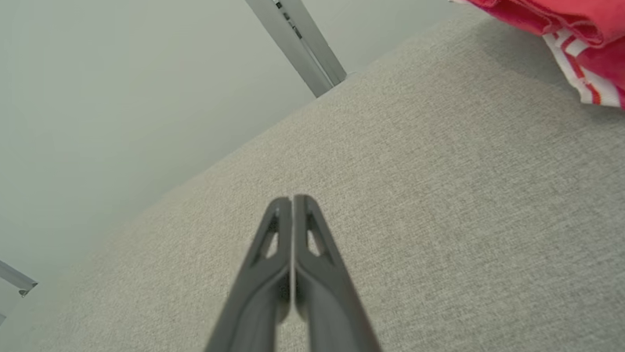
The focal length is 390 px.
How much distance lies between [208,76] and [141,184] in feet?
1.041

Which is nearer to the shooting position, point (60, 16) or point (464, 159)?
point (464, 159)

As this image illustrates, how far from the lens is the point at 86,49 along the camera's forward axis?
673mm

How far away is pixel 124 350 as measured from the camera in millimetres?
300

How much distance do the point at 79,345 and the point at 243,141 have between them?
1.692 ft

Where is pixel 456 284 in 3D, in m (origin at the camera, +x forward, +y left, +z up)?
(0.191, -0.069, -0.052)

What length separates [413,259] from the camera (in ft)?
0.695

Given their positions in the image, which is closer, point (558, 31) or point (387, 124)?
point (558, 31)

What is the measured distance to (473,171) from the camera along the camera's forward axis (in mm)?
230

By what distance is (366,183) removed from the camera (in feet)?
0.896

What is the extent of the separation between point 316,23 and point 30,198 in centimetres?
77.8

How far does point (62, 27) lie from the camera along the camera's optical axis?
2.123ft

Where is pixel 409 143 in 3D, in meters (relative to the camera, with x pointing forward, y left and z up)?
(0.279, -0.068, 0.023)

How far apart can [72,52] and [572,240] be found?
791 millimetres

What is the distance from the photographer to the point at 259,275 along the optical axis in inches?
3.06

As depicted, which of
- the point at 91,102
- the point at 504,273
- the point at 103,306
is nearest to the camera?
the point at 504,273

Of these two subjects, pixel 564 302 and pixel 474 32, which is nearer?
pixel 564 302

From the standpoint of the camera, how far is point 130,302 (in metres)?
0.346

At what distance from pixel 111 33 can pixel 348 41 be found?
426mm

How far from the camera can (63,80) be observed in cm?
70.4

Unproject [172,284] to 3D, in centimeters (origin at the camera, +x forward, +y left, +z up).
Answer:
(32.4, 12.1, -9.4)

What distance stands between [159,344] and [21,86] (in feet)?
2.272

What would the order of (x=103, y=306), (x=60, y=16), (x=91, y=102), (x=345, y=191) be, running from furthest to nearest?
(x=91, y=102) > (x=60, y=16) > (x=103, y=306) > (x=345, y=191)
